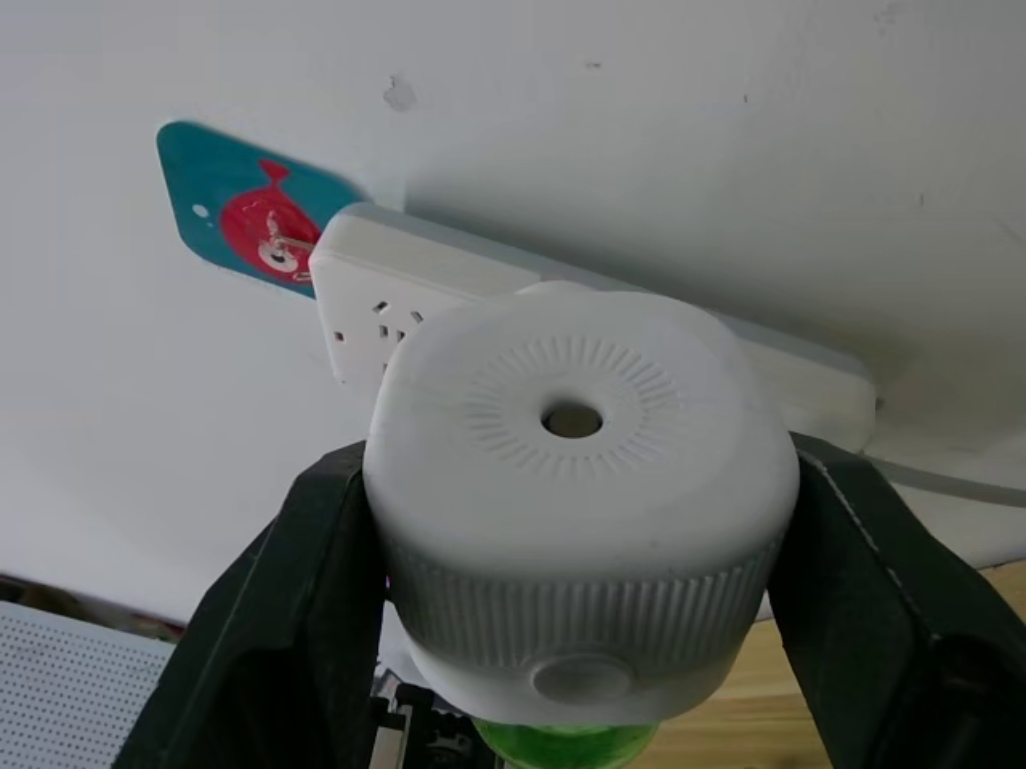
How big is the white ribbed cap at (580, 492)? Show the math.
True size ~ 6.3 cm
Edges: (580, 292), (580, 721)
Size in pixels = 721 - 292 = 429 px
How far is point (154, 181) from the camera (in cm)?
24.5
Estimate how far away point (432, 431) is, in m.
0.082
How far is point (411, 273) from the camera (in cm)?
20.5
